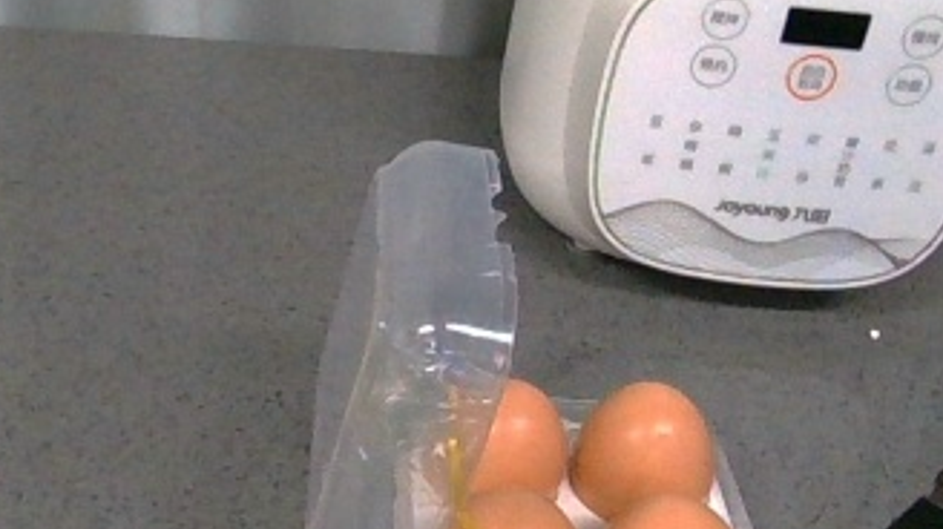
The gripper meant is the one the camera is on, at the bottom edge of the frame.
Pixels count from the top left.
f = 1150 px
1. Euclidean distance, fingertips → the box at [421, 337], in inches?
Roughly 5.3 in.
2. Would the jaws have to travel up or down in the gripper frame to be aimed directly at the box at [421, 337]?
Down.
